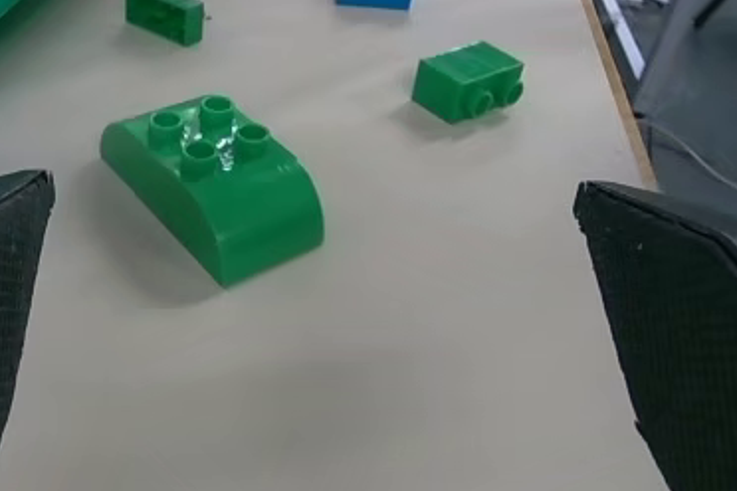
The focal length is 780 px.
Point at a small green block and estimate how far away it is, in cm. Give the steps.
Pixel: (466, 82)
Endpoints: (412, 98), (521, 67)
Size in pixels = √((521 − 412)² + (98 − 67)²) = 113 px
True size ≈ 3.7 cm
Depth = focal length × true size ÷ size in pixels = 780 × 3.7 ÷ 113 = 25.5 cm
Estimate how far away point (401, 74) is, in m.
0.284
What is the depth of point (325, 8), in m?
0.326
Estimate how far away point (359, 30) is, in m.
0.311
